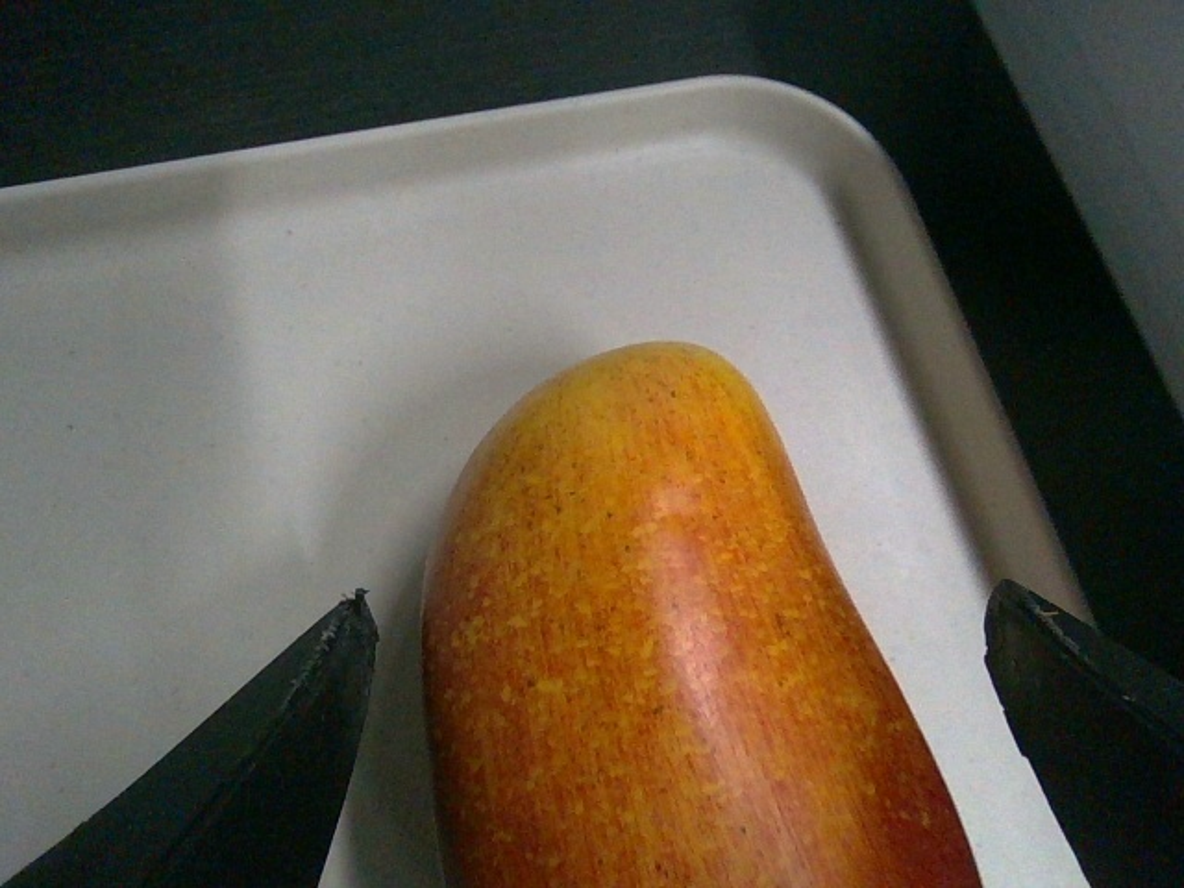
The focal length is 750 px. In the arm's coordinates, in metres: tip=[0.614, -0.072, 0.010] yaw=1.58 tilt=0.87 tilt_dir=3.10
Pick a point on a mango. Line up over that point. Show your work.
Mango: at (668, 703)
Going straight down, the gripper lands at: (676, 625)
Offset right in the image ≈ -0.004 m
Offset up in the image ≈ -0.011 m
Image right, in the arm's axes = (cos(yaw), sin(yaw)) = (cos(1.58), sin(1.58)) = (-0.009, 1.000)
Image up, in the arm's axes = (-sin(yaw), cos(yaw)) = (-1.000, -0.009)
Move = offset right × image right + offset up × image up = -0.004 × (-0.009, 1.000) + (-0.011) × (-1.000, -0.009) = (0.011, -0.004) m
Goal = tip + move = (0.614, -0.072) + (0.011, -0.004) = (0.625, -0.076) m
Distance to move = √(0.011² + (-0.004)²) = 0.012 m
Lined up to begin with (within 0.02 m)? 0.012 < 0.02, so yes
